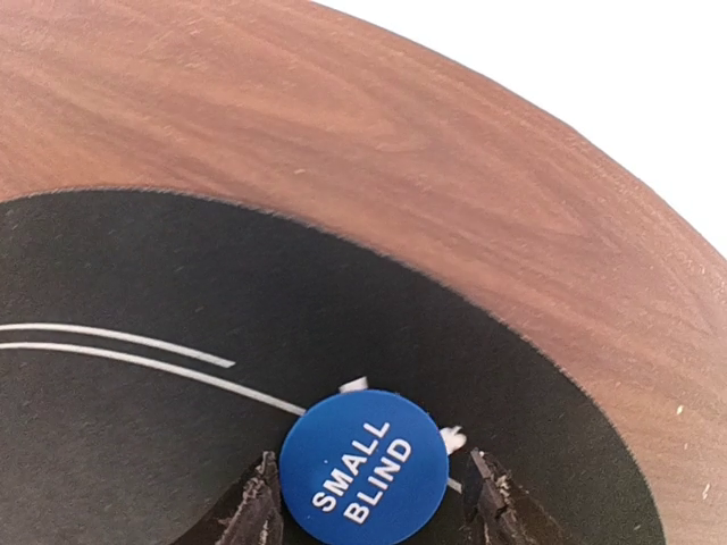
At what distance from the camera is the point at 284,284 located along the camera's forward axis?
0.357ft

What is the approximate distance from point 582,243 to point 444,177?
0.062m

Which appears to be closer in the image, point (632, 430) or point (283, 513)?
point (283, 513)

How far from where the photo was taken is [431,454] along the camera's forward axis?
93mm

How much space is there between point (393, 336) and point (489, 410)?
0.038 meters

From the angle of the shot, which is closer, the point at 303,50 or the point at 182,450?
the point at 182,450

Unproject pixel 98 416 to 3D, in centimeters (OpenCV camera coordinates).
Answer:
(-7.9, 4.3, 8.8)

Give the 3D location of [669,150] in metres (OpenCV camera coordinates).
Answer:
(0.145, -0.057, 0.140)

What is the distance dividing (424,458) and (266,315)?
5.8cm

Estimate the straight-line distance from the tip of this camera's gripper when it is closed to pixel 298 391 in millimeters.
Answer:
31

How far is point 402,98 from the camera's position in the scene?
0.136 meters

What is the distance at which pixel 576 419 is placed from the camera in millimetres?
115

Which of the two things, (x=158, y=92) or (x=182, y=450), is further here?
(x=158, y=92)

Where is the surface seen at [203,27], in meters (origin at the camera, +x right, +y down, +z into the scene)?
(-0.069, -0.102, 0.130)

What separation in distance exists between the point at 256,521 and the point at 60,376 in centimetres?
7.4

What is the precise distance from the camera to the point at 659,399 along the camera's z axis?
0.416 ft

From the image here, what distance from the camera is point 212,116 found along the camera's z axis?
120mm

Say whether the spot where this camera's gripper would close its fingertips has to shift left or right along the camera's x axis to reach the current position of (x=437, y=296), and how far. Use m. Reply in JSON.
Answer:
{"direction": "right", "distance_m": 0.019}

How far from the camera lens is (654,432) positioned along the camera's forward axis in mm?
123

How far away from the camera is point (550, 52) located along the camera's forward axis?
5.34 inches

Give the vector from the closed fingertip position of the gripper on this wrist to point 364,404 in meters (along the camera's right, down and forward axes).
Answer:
(-0.003, -0.019, 0.004)

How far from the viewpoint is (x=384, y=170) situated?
0.126 meters

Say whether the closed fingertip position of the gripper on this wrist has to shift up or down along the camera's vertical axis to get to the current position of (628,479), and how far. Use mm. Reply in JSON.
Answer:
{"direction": "down", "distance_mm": 29}

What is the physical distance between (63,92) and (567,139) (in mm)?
217

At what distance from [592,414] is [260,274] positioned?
0.404 ft
